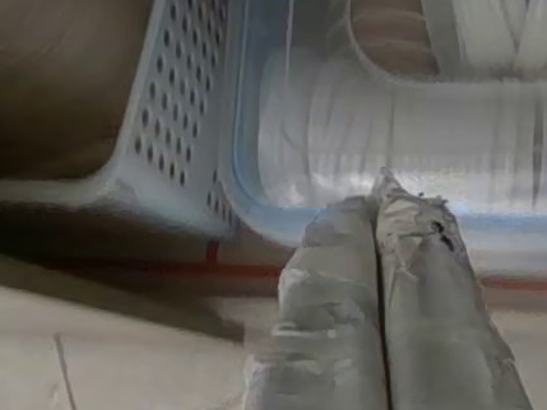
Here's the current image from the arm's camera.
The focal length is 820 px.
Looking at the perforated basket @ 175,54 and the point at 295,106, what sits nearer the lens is the point at 295,106.
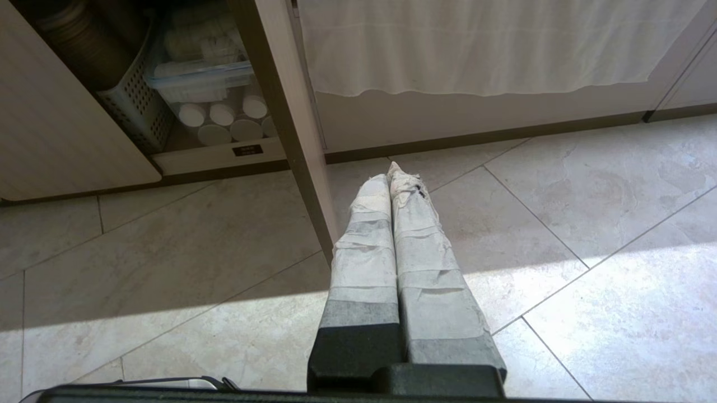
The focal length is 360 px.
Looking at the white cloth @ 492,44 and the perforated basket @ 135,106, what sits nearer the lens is the white cloth.
